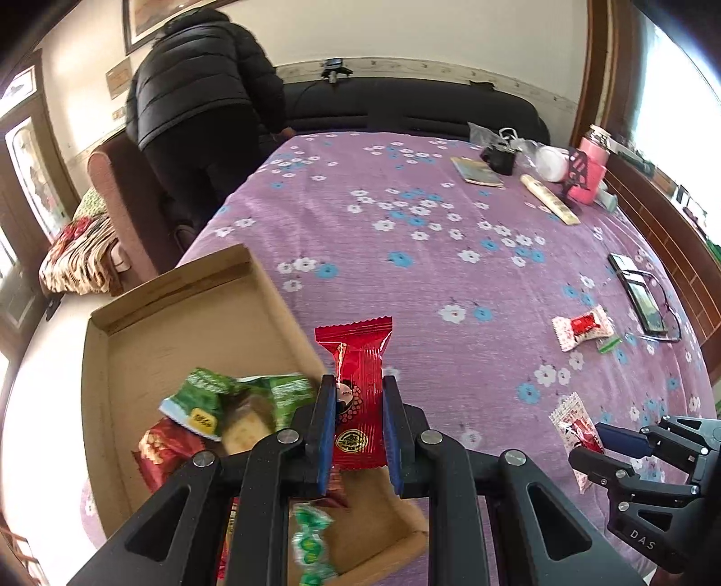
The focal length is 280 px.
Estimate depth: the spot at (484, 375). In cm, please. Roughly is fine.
21
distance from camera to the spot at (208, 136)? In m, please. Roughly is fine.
0.62
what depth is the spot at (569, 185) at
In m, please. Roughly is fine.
0.39
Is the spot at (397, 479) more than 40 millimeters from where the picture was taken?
yes
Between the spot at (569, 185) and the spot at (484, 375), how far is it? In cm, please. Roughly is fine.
47
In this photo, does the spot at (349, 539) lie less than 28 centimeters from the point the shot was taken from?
yes
